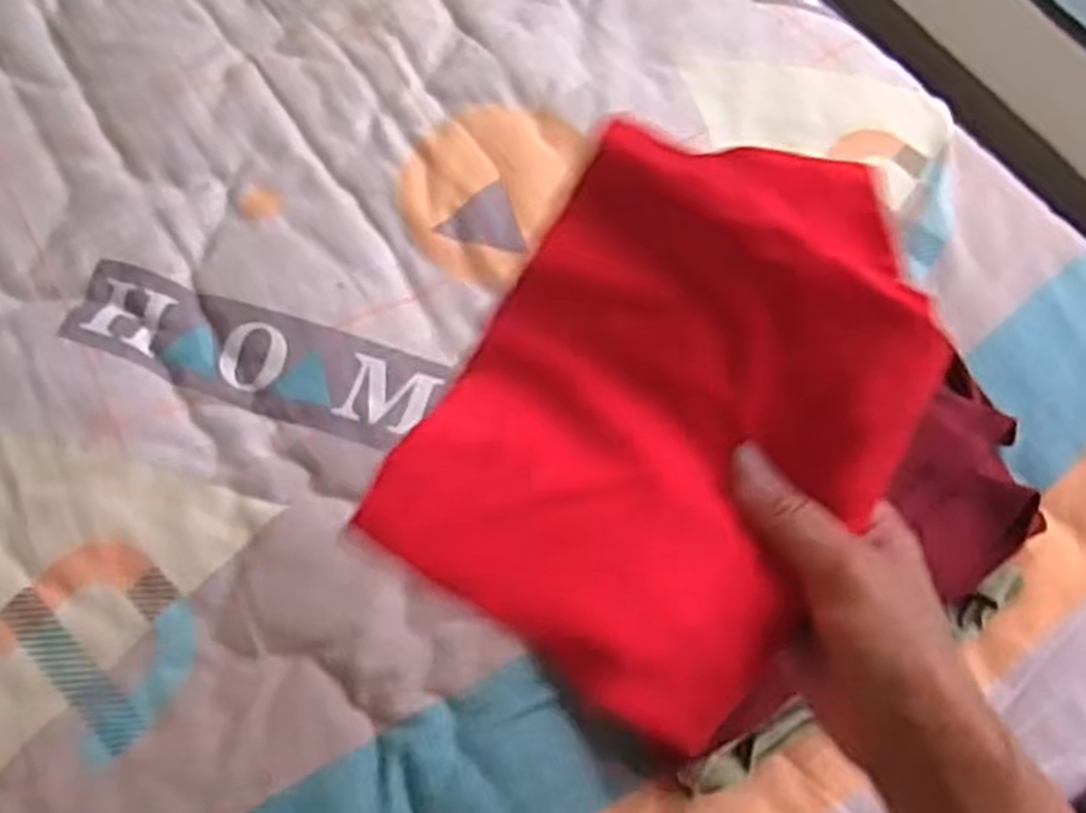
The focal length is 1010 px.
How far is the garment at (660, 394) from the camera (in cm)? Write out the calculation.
Opposite edges: (865, 165), (539, 652)
Physical size ≈ 21.0 cm
Size in pixels = √((865 − 539)² + (652 − 165)²) = 586 px
Distance = focal length × physical size / size in pixels = 1010 × 21.0 / 586 = 36.2 cm
